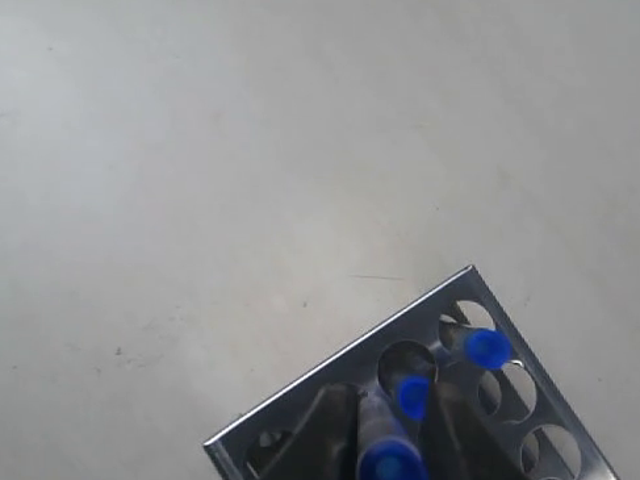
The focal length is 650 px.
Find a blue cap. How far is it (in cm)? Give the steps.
Pixel: (485, 346)
Edge pixels: (467, 340), (510, 357)
Apparent size = √((510 - 467)² + (357 - 340)²) = 46 px
Physical size ≈ 1.3 cm
Depth = focal length · physical size / apparent size = 650 · 1.3 / 46 = 18.4 cm
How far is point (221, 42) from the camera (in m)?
0.313
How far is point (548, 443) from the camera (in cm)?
22.1
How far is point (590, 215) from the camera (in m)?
0.326
